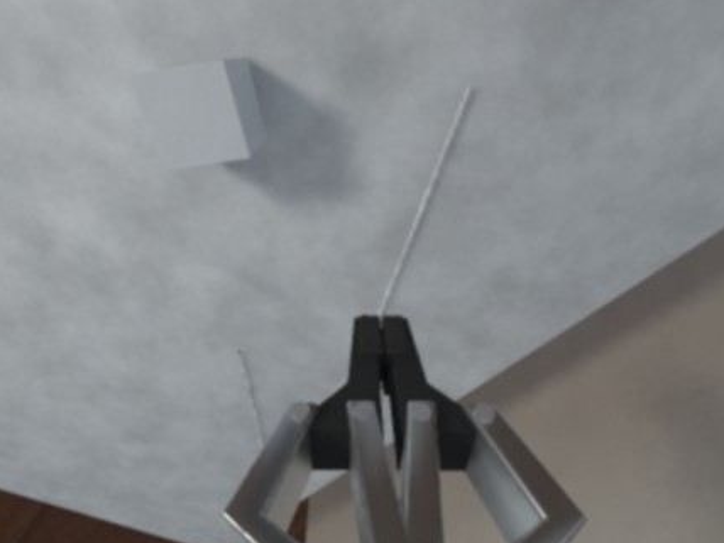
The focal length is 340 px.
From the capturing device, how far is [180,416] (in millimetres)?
376

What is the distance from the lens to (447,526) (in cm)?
50.0

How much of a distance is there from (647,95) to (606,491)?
391 mm

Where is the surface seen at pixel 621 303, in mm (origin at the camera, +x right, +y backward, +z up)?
(346, -478, -40)

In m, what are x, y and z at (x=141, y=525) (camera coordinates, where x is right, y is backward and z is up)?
(-0.319, -0.510, -0.363)

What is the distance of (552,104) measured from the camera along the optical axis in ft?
0.708

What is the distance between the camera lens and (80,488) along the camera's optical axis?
449mm

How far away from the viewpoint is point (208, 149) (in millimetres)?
176

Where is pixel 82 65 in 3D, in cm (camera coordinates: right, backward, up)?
(-16.5, -18.9, 12.3)

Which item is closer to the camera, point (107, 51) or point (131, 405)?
point (107, 51)

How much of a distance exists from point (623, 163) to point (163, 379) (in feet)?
1.413

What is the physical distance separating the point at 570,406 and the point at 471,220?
0.342 metres

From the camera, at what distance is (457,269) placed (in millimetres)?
284

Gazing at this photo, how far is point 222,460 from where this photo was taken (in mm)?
425

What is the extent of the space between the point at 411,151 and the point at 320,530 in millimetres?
731

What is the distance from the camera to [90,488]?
0.449 m

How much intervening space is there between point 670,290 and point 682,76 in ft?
1.074

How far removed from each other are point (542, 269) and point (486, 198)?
0.279 ft

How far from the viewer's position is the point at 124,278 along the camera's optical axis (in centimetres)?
27.4
